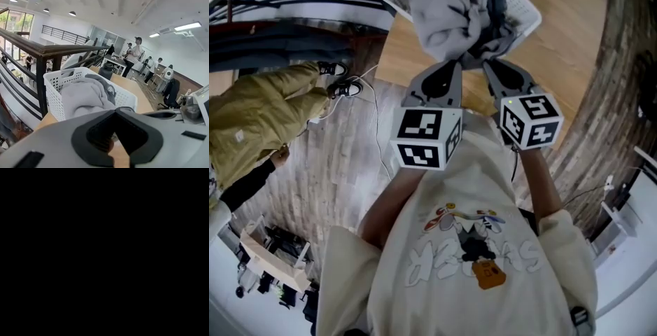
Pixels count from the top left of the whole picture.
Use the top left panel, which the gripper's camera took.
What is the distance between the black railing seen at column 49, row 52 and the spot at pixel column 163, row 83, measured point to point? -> 428.3 cm.
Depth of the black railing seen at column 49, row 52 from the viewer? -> 37.7 cm.
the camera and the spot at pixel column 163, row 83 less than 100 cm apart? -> No.
